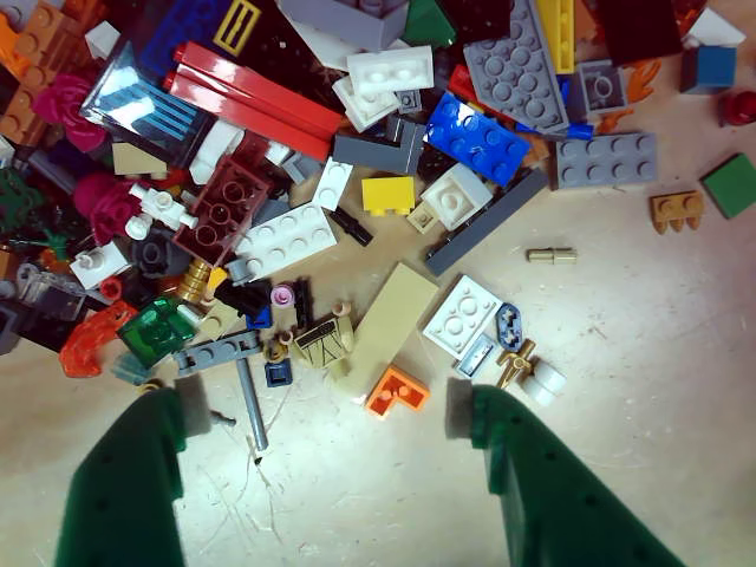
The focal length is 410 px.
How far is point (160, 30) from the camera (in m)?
0.172
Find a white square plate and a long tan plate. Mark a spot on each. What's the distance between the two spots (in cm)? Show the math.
White square plate: pixel (463, 314), depth: about 22.6 cm
Long tan plate: pixel (389, 324), depth: about 22.9 cm
Offset across the image: about 4.1 cm
Depth offset = 22.9 - 22.6 = 0.3 cm
Distance = sqrt(offset across the image^2 + depth offset^2) = sqrt(4.1^2 + 0.3^2) = 4.1 cm
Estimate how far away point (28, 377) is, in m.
0.239
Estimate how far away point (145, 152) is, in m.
0.191
